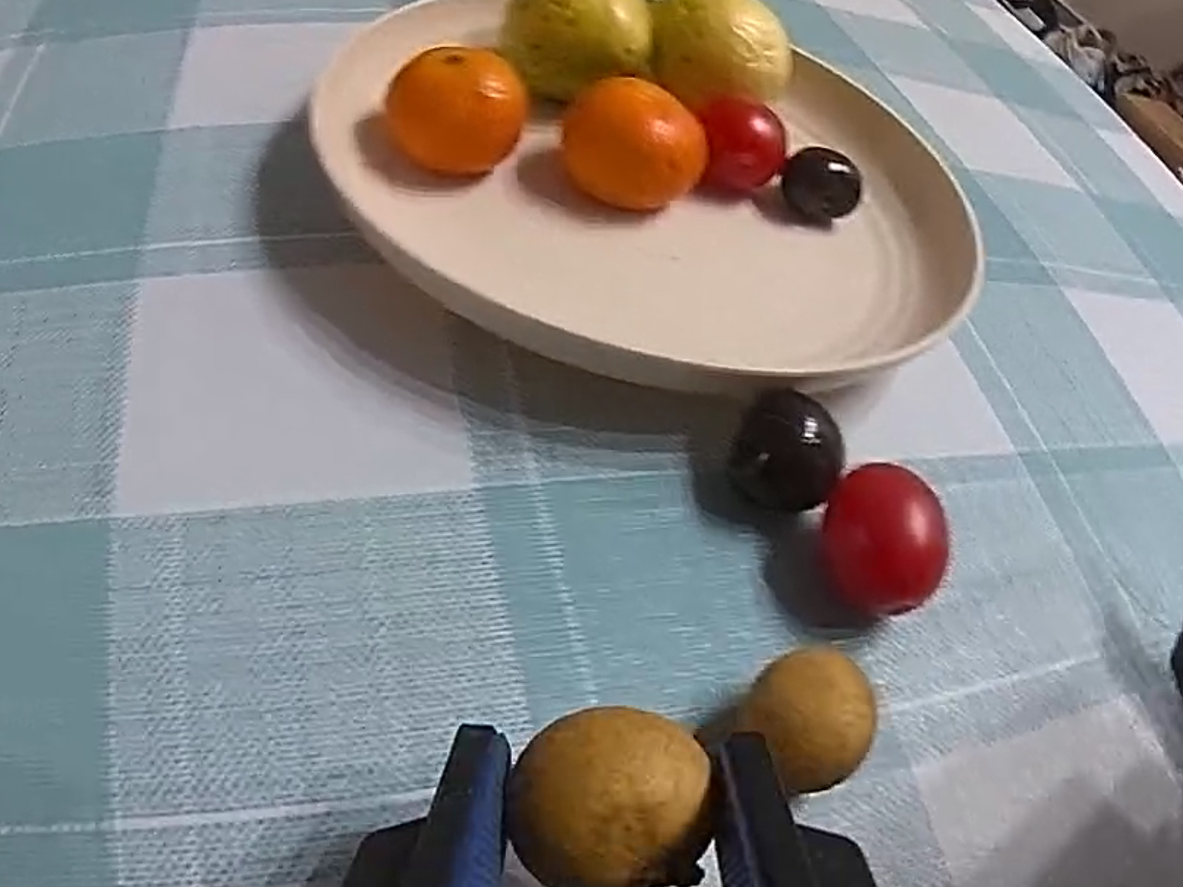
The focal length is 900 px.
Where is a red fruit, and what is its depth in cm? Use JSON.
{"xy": [883, 525], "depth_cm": 17.5}
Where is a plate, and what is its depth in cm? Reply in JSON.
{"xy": [704, 293], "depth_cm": 23.5}
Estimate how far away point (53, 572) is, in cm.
15.2
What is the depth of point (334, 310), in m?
0.208
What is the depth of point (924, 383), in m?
0.243
